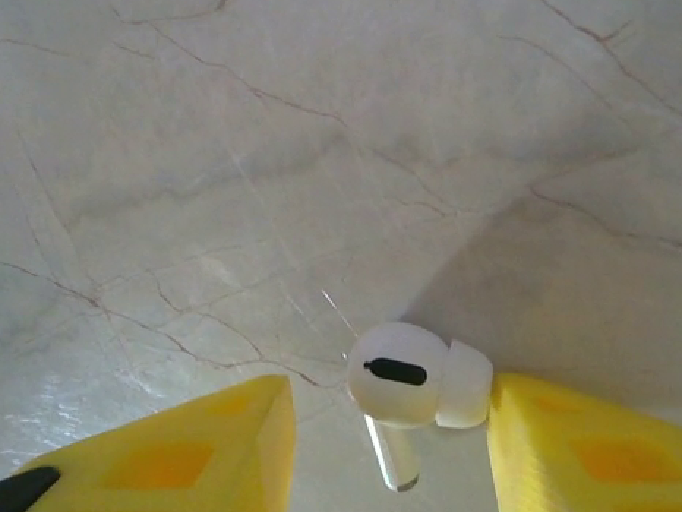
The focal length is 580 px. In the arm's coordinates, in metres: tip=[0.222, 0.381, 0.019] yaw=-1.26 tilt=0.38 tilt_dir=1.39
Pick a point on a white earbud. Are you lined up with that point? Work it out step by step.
White earbud: at (410, 379)
Going straight down, the gripper lands at: (388, 404)
Offset right in the picture ~ 0.005 m
Offset up in the picture ~ 0.010 m
Picture right, in the arm's axes = (cos(yaw), sin(yaw)) = (cos(-1.26), sin(-1.26)) = (0.306, -0.952)
Picture up, in the arm's axes = (-sin(yaw), cos(yaw)) = (0.952, 0.306)
Move = offset right * picture right + offset up * picture up = 0.005 * (0.306, -0.952) + 0.010 * (0.952, 0.306) = (0.011, -0.002) m
New position = tip + move = (0.222, 0.381) + (0.011, -0.002) = (0.233, 0.379) m
Distance to move = sqrt(0.011**2 + (-0.002)**2) = 0.011 m
Lined up (within 0.02 m)? 0.011 < 0.02, so yes
